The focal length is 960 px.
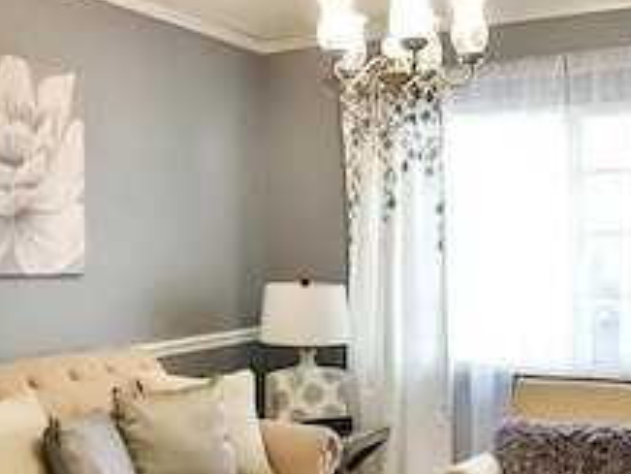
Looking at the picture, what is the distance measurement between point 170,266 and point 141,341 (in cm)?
40

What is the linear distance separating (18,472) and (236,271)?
2.38m

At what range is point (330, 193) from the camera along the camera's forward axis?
16.5 feet

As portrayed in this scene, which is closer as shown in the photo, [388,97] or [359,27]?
[359,27]

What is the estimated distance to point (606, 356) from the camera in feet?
14.3

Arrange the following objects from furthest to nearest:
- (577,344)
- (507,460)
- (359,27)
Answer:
(577,344) → (507,460) → (359,27)

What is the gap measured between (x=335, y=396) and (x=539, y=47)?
6.10ft

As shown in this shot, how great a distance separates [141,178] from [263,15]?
41.1 inches

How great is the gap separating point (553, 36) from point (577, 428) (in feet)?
6.07

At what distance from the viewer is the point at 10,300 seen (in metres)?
3.44

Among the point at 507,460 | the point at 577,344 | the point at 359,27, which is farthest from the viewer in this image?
the point at 577,344

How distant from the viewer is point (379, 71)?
267 cm

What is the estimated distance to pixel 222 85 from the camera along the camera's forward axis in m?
4.84

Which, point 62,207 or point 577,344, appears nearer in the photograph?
point 62,207

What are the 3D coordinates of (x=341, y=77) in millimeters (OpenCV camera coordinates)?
(68, -464, 2810)

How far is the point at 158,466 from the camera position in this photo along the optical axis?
10.1 feet

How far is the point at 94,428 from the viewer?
287 cm

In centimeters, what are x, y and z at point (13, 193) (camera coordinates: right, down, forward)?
(-111, -16, 342)

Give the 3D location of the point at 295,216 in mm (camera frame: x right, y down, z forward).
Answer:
(-121, -108, 5116)

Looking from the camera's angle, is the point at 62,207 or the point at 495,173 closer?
the point at 62,207

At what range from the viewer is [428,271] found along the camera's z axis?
4.66 m

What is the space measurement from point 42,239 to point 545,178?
7.43 ft

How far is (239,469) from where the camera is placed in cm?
347
